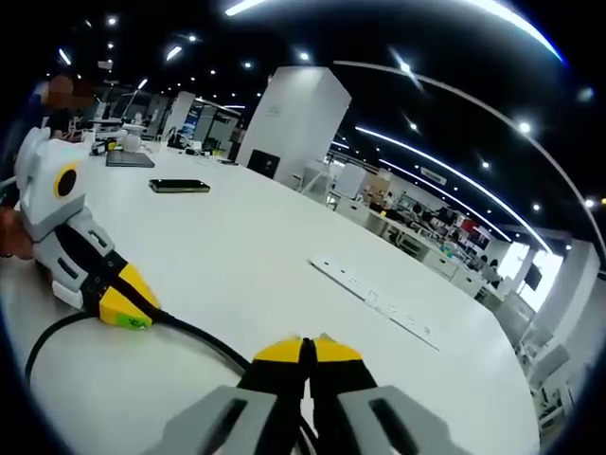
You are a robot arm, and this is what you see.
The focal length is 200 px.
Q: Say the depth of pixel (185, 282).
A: The camera is 0.186 meters from pixel (185, 282).
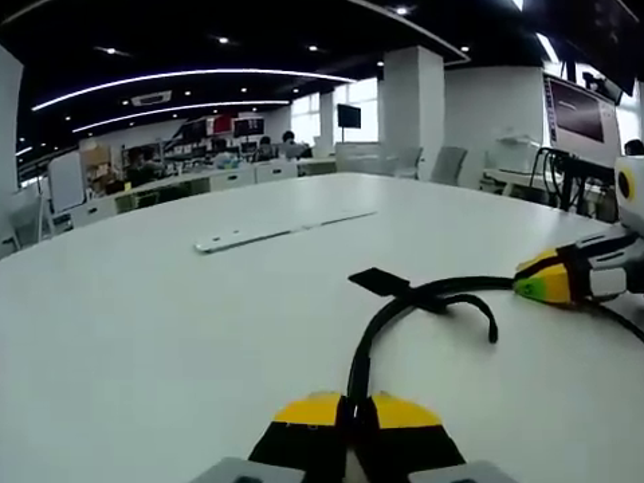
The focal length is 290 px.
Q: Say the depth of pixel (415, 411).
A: The camera is 0.080 meters from pixel (415, 411).
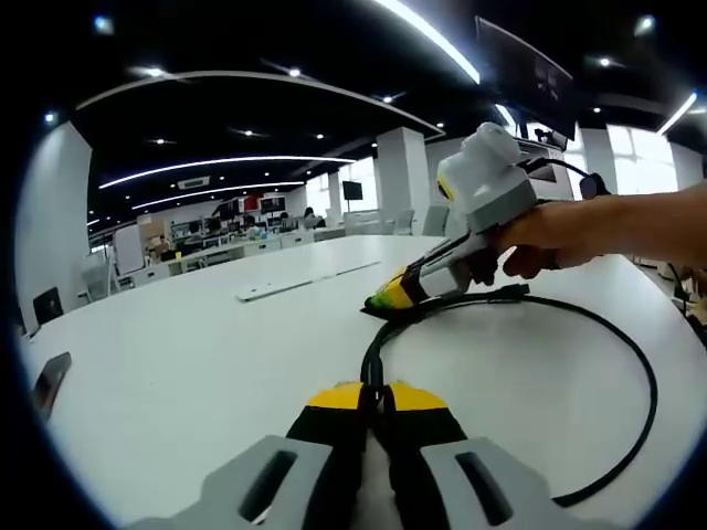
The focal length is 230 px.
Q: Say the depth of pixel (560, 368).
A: The camera is 0.111 meters from pixel (560, 368).
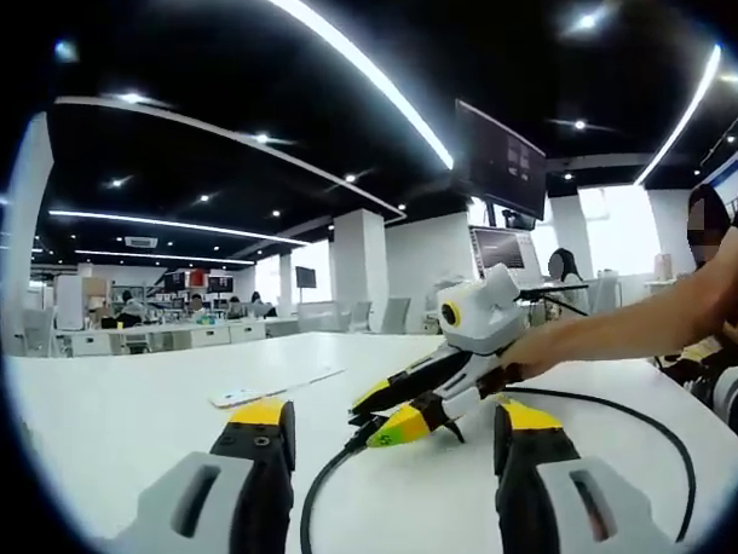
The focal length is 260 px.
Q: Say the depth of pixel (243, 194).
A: The camera is 3.880 meters from pixel (243, 194).
